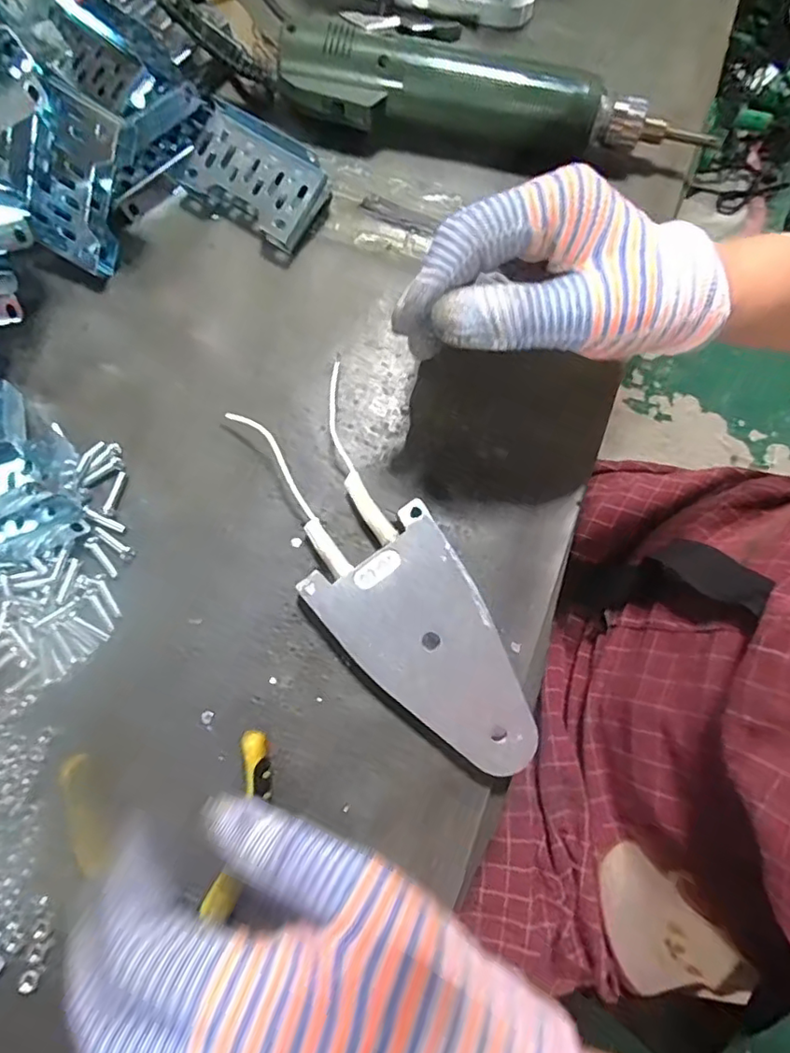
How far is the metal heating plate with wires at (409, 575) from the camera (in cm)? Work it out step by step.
Endpoints: (264, 427), (478, 770)
True size ≈ 19.7 cm
Apparent size = √((478 − 264)² + (770 − 427)²) = 404 px
Focal length ≈ 580 px
Depth = focal length × true size / apparent size = 580 × 19.7 / 404 = 28.3 cm
